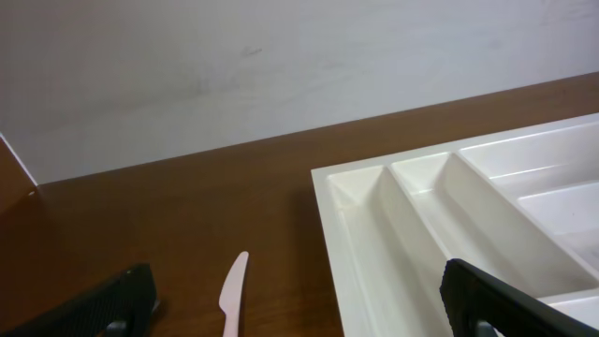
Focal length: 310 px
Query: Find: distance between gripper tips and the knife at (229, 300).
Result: ~23.5 cm
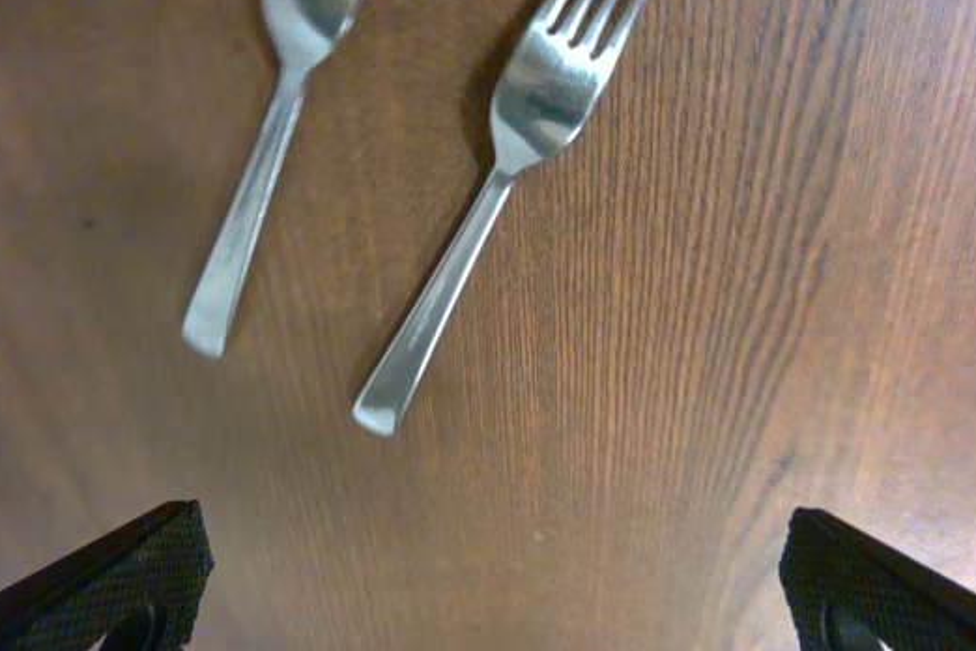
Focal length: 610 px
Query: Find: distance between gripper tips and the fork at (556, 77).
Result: ~12.6 cm
